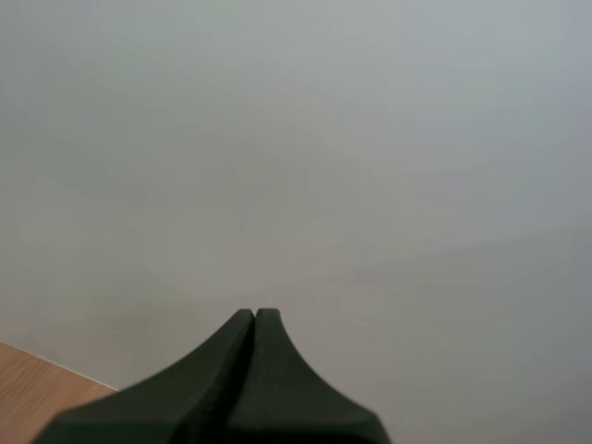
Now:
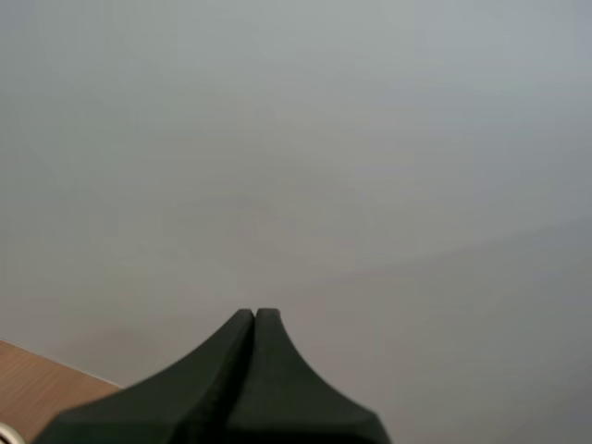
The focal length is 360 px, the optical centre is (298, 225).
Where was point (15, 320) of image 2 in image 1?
out of view
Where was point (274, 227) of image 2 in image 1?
[254, 217]
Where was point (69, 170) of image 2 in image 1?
[26, 144]
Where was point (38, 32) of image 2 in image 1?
out of view
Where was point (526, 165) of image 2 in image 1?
[545, 158]
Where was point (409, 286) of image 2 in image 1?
[402, 288]
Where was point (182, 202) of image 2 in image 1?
[152, 185]
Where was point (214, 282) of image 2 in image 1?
[188, 275]
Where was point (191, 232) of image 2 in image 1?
[163, 219]
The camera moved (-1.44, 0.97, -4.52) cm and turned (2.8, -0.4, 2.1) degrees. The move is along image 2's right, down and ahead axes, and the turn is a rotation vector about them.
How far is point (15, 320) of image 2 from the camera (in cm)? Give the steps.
Match in image 1: out of view, so can't triangulate
Depth by eye ≈ 55.4 cm
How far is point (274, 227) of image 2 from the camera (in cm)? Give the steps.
Match in image 1: (254, 217)
Lens distortion: small
Corrected for the turn = (254, 217) rotated by (-2.8, 0.4, -2.1) degrees = (257, 236)
Parallax in x = 257 − 274 = -17 px
Pixels from centre = 257 − 298 = -41 px
Depth = (focal length × move right − pixels from centre × move ahead) / parallax = (360 × (-1.44) − (-41) × (-4.52)) / (-17) = (-518.4 − 185.32) / (-17) = -703.72 / (-17) = 41.4 cm
